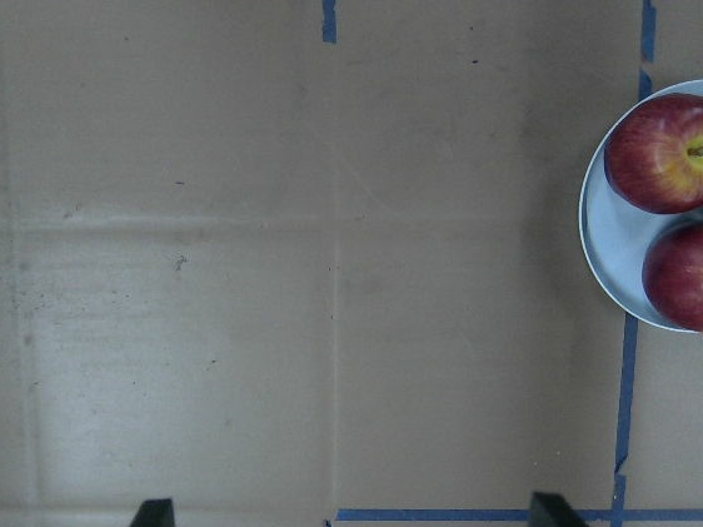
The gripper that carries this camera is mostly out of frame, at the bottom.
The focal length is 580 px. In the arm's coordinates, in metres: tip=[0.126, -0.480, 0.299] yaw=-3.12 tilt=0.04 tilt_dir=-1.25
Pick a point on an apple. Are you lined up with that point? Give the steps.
Apple: at (654, 149)
Spot straight below the gripper: (329, 352)
Offset right in the image ≈ 0.207 m
Offset up in the image ≈ 0.136 m
Image right, in the arm's axes = (cos(yaw), sin(yaw)) = (cos(-3.12), sin(-3.12)) = (-1.000, -0.022)
Image up, in the arm's axes = (-sin(yaw), cos(yaw)) = (0.022, -1.000)
Move = offset right × image right + offset up × image up = 0.207 × (-1.000, -0.022) + 0.136 × (0.022, -1.000) = (-0.204, -0.141) m
Goal = tip + move = (0.126, -0.480) + (-0.204, -0.141) = (-0.078, -0.621) m
Distance to move = √((-0.204)² + (-0.141)²) = 0.248 m
Lined up (within 0.02 m)? 0.248 ≥ 0.02, so no
